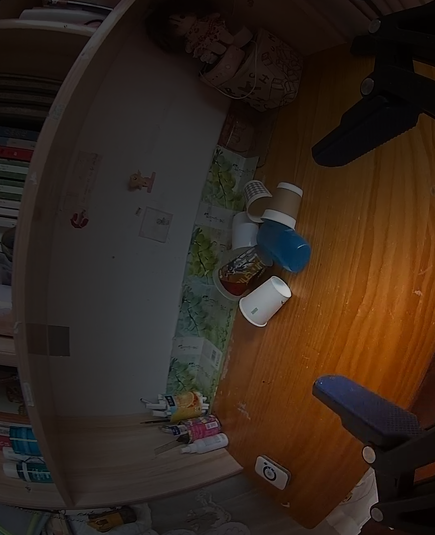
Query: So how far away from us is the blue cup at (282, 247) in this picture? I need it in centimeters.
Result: Roughly 44.5 centimetres.
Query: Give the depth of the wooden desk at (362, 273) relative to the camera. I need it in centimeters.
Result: Roughly 35.7 centimetres.
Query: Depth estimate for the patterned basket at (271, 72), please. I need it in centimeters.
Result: Roughly 46.8 centimetres.
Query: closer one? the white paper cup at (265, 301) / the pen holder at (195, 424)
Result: The white paper cup.
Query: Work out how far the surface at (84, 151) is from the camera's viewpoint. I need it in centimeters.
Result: Roughly 45.2 centimetres.
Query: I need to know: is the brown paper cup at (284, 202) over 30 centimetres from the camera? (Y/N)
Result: Y.
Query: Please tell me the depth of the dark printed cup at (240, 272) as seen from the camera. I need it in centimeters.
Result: Roughly 52.0 centimetres.
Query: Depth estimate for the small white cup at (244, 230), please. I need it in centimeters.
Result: Roughly 55.1 centimetres.
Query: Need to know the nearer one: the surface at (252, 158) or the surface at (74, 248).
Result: The surface at (74, 248).
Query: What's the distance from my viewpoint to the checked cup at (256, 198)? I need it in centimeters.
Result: Roughly 50.5 centimetres.
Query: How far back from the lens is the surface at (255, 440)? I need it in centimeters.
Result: Roughly 49.3 centimetres.
